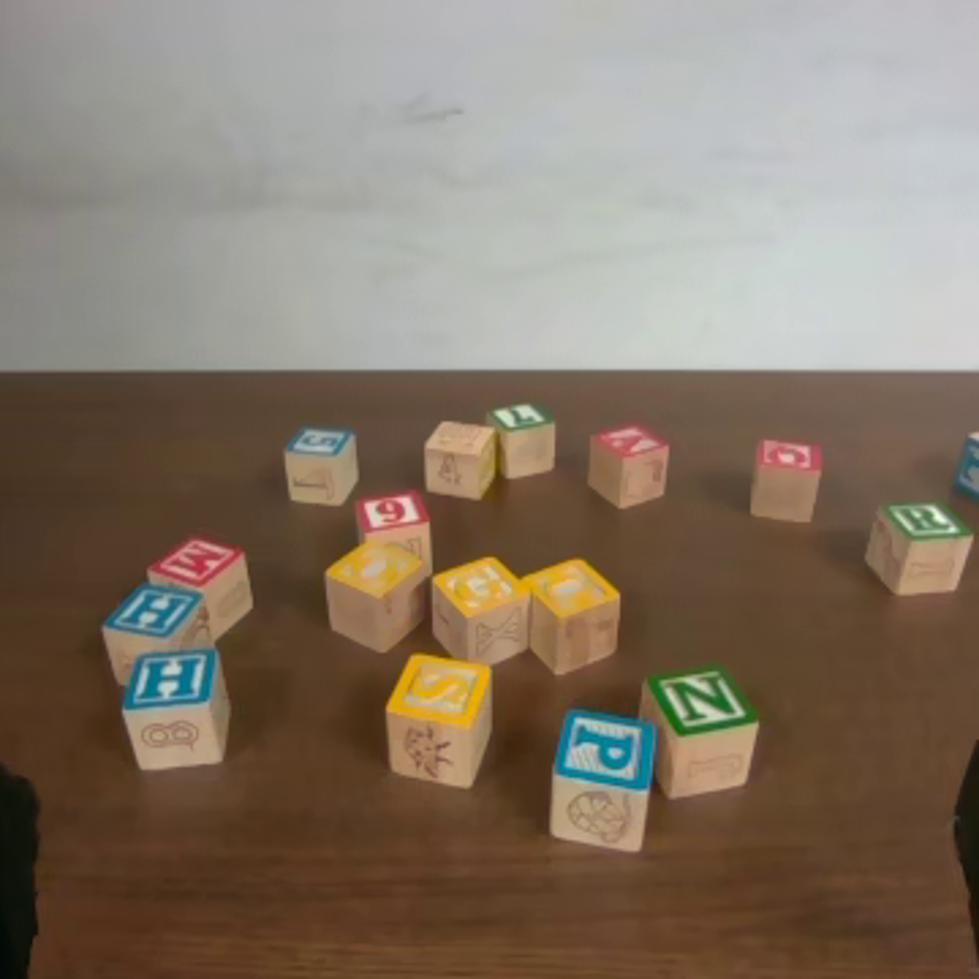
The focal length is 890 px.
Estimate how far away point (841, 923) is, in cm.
26.2
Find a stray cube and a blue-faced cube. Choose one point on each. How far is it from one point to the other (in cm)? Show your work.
Stray cube: pixel (605, 770), depth: about 27.7 cm
Blue-faced cube: pixel (175, 692), depth: about 30.6 cm
Difference in the image plane: about 14.6 cm
Depth difference = 30.6 - 27.7 = 2.9 cm
Straight-line distance = sqrt(difference in the image plane^2 + depth difference^2) = sqrt(14.6^2 + 2.9^2) = 14.9 cm
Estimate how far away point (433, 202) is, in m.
0.571
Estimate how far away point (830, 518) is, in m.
0.455
